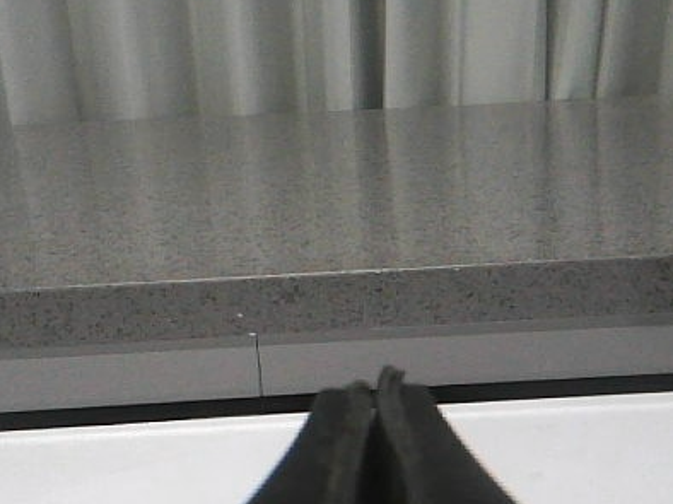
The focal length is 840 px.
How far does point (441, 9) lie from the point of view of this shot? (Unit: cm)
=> 113.0 cm.
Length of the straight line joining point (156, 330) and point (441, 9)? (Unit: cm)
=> 75.7 cm.
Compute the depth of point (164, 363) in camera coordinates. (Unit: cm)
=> 54.3 cm.
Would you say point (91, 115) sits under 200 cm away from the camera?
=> Yes.
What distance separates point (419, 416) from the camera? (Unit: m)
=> 0.109 m.
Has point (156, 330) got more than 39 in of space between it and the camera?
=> No.
